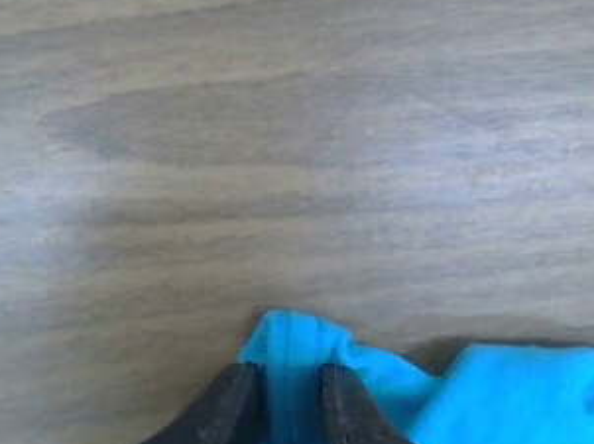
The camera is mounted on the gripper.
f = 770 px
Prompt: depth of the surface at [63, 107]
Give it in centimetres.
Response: 14.1cm.

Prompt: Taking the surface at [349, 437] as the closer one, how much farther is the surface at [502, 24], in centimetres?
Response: 5.3cm.

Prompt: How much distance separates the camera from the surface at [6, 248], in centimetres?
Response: 14.2cm.

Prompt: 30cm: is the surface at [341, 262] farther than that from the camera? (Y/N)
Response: N.

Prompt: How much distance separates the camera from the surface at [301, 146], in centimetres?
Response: 14.9cm.

